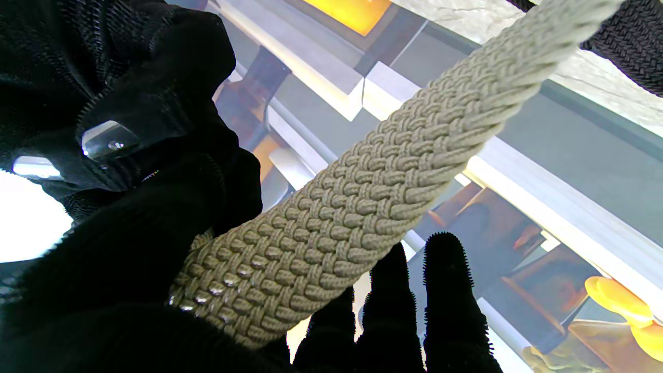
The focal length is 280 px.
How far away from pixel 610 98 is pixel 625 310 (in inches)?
8.29

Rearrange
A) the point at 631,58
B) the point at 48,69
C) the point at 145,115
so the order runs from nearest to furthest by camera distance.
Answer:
1. the point at 145,115
2. the point at 48,69
3. the point at 631,58

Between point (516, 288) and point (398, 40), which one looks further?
point (398, 40)

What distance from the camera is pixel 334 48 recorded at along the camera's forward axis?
1.620ft

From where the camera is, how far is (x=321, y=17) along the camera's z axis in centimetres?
51.5

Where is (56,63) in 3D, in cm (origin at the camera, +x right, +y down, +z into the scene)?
(-9.5, -4.7, 9.9)

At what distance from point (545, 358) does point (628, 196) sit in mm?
189

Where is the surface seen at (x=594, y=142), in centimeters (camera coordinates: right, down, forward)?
(29.5, -5.9, 30.5)

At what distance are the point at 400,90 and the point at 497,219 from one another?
0.739ft

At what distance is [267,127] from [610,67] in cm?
47.7

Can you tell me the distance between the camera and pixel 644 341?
0.860 feet

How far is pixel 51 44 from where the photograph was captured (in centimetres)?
9.6

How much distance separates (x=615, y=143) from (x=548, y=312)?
0.193 metres

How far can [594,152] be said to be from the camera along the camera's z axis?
0.304 metres

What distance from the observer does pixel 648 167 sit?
281 mm

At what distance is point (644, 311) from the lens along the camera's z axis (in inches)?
10.42

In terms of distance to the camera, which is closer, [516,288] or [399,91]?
[516,288]

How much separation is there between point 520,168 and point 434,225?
0.120m

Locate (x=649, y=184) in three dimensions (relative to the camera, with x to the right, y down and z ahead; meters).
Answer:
(0.328, -0.012, 0.278)

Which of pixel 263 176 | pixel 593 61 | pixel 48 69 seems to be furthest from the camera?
pixel 263 176

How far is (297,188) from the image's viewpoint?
19.56 inches

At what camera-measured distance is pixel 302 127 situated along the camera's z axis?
0.508 meters

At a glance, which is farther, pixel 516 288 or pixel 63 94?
pixel 516 288
